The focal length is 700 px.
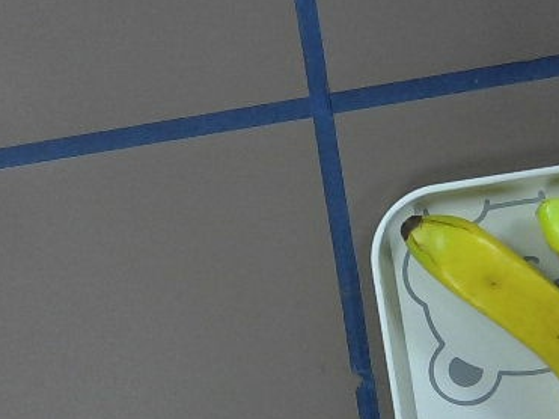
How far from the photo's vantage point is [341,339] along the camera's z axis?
34.4 centimetres

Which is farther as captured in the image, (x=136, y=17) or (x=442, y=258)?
(x=136, y=17)

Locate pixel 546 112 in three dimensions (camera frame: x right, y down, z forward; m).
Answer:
(0.126, -0.046, 0.331)

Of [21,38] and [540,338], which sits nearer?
[540,338]

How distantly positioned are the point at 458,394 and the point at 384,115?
141mm

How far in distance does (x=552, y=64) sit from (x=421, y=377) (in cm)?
16.2

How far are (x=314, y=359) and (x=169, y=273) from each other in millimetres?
83

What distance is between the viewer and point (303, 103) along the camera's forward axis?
0.337 m

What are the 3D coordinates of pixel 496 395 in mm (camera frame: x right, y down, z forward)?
(106, 91, 341)

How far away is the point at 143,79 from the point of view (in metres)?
0.341

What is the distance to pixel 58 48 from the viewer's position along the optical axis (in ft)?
1.123

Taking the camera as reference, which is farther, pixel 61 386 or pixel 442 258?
pixel 61 386

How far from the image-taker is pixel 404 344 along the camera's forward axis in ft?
1.115

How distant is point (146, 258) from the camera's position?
0.347 m

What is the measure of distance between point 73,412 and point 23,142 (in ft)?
0.452

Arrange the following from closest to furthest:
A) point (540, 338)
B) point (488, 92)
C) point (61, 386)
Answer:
point (540, 338) < point (488, 92) < point (61, 386)

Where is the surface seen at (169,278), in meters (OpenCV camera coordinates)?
(-0.054, 0.034, 0.347)

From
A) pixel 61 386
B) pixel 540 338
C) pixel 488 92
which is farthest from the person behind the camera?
pixel 61 386

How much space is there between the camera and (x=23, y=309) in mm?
353

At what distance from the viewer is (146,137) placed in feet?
1.126

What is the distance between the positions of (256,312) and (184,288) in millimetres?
38

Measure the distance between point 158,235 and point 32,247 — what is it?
0.064 m

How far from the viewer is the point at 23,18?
34.2 cm
